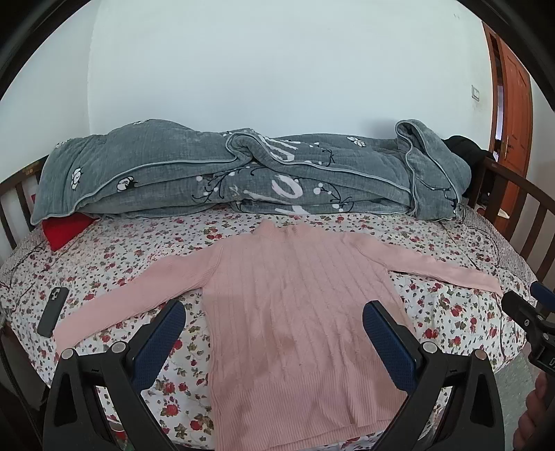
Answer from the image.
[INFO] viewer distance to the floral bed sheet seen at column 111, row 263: 436 millimetres
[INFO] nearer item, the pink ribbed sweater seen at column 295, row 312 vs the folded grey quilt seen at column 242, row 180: the pink ribbed sweater
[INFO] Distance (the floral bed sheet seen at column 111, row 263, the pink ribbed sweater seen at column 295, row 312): 475 millimetres
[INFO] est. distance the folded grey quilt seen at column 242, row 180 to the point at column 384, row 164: 484 millimetres
